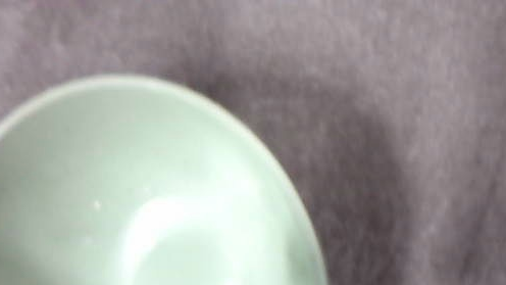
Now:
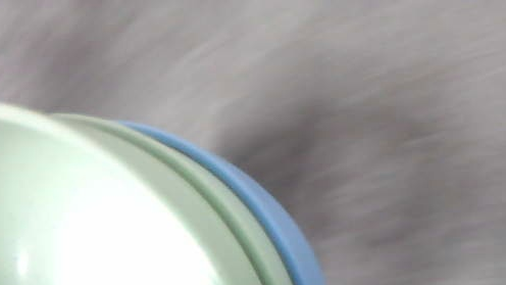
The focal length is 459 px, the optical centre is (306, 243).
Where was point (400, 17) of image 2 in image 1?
[123, 27]
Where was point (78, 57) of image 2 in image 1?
out of view
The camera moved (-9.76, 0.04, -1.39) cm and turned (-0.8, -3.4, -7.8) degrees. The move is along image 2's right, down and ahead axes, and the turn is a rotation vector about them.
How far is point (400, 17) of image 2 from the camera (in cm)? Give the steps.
Match in image 1: (123, 27)
Lens distortion: small
With the camera's turn undone = (123, 27) rotated by (0.8, 3.4, 7.8) degrees = (183, 3)
Disparity in x = 183 - 400 = -217 px
Pixels from centre = 183 - 306 = -123 px
Depth = (focal length * move right - pixels from centre * move ahead) / disparity = (459 * (-9.76) - (-123) * (-1.39)) / (-217) = (-4479.84 - 170.97) / (-217) = -4650.81 / (-217) = 21.4 cm
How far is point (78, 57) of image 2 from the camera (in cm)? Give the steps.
Match in image 1: out of view, so can't triangulate
Depth ~ 27.9 cm
